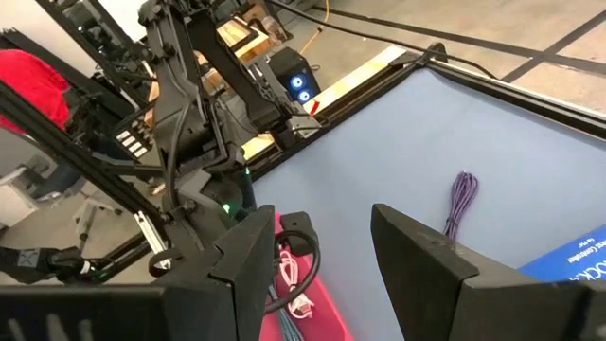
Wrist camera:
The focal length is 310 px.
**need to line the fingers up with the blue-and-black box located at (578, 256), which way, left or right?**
That's right.

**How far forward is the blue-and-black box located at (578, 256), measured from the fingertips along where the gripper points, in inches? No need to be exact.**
6in in the pointing direction.

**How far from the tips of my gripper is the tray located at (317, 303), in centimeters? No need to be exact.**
38cm in a straight line.

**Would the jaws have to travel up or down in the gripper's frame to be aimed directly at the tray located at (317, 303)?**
Shift down.

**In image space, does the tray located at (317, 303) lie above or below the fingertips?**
The tray located at (317, 303) appears below the fingertips in the photo.

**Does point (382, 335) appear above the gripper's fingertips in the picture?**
No.

